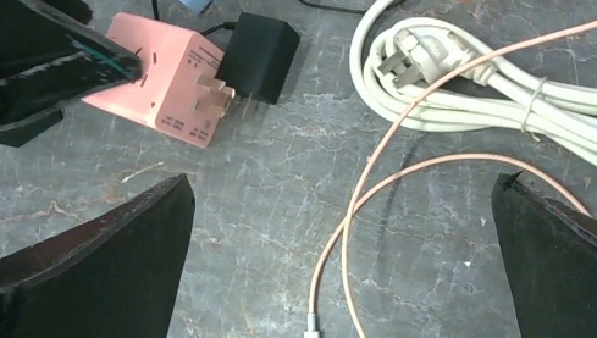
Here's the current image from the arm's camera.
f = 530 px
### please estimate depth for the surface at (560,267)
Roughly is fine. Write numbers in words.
One hundred millimetres

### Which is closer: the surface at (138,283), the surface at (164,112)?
The surface at (138,283)

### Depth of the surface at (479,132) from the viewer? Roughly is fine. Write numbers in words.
Two hundred eighty-eight millimetres

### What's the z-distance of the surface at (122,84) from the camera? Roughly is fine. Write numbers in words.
Three hundred five millimetres

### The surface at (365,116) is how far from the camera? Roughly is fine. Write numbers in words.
Three hundred fourteen millimetres

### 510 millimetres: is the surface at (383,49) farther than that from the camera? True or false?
False

